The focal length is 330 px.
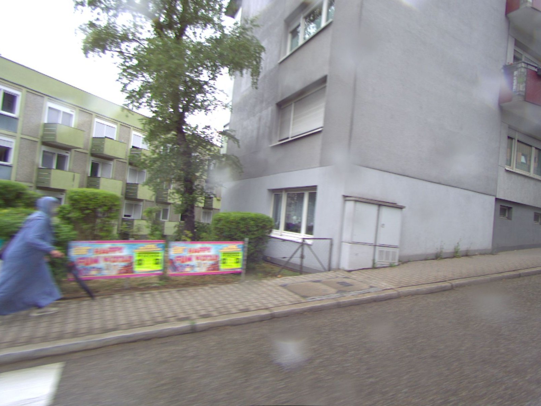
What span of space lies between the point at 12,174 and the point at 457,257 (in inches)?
935

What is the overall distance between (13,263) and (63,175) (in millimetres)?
20399

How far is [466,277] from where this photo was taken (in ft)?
22.6

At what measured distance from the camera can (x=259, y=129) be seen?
12.0m

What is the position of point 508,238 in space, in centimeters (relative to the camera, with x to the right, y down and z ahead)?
(806, 116, 1084)

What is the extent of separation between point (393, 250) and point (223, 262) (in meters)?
4.10

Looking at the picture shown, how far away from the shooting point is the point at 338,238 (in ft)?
24.7

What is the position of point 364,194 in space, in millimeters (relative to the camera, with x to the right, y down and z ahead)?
(2229, -200, 7767)

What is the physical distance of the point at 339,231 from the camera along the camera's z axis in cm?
751

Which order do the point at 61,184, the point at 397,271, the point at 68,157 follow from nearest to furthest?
the point at 397,271 → the point at 61,184 → the point at 68,157

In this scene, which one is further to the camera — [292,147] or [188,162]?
[188,162]

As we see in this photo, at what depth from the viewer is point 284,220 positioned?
34.5ft

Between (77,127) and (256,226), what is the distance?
71.4 ft

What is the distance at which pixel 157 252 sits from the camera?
5.95 meters

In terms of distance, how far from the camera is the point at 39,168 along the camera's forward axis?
21.6 metres

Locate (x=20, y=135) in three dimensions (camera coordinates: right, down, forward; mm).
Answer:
(-14972, -3884, 20838)

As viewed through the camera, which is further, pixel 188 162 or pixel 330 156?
pixel 188 162

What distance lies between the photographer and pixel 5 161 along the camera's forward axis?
806 inches

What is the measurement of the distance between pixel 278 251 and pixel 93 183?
1944 cm

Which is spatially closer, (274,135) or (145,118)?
(145,118)

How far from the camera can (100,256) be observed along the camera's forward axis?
5.49m

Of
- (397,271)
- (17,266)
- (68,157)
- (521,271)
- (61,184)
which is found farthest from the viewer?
(68,157)

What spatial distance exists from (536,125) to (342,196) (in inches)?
361
